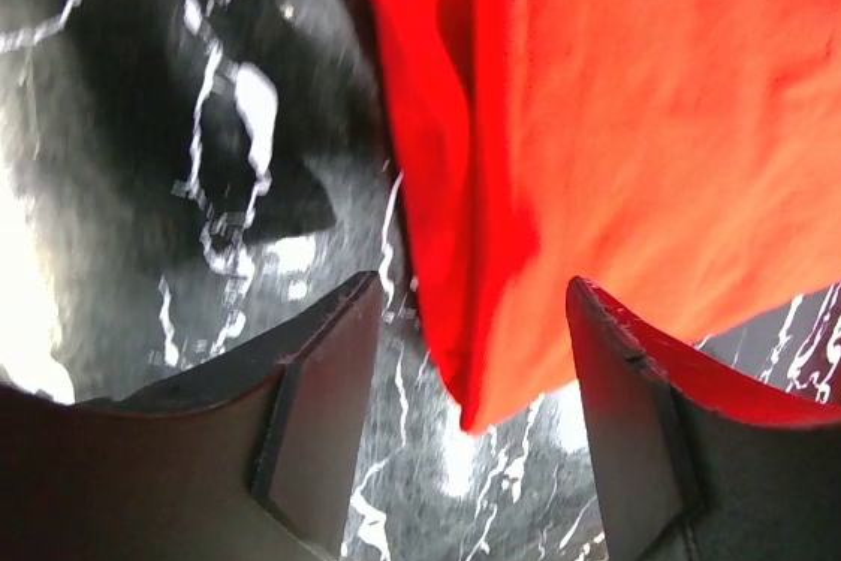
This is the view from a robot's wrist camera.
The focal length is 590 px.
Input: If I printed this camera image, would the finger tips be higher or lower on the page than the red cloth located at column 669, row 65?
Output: The finger tips are lower in the camera image.
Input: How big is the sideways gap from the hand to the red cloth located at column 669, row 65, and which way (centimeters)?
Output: Something like 5.4 cm to the right.
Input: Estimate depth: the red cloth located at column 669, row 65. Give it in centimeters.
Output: Close to 16.2 cm.
